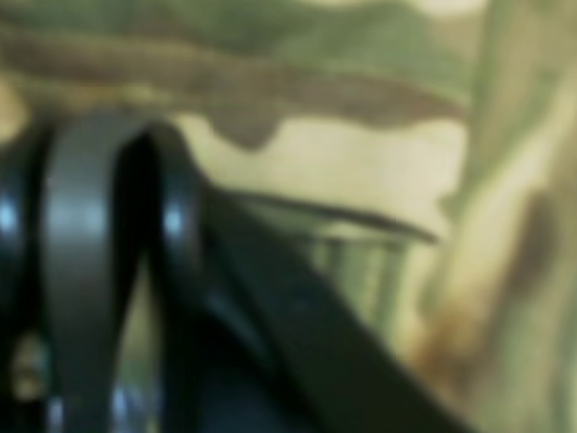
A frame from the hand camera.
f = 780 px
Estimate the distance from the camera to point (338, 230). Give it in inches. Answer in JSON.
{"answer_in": 5.7}
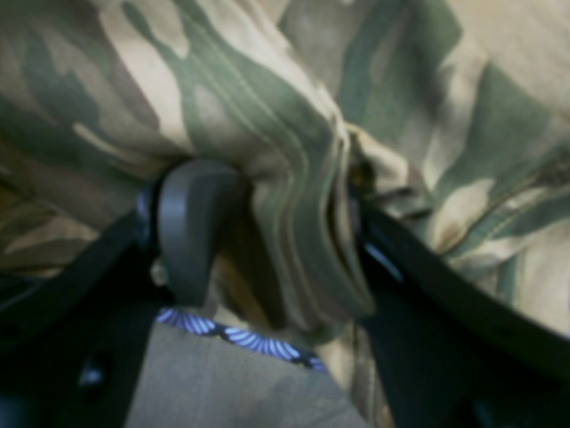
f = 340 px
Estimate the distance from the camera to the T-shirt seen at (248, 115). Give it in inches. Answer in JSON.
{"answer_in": 3.2}
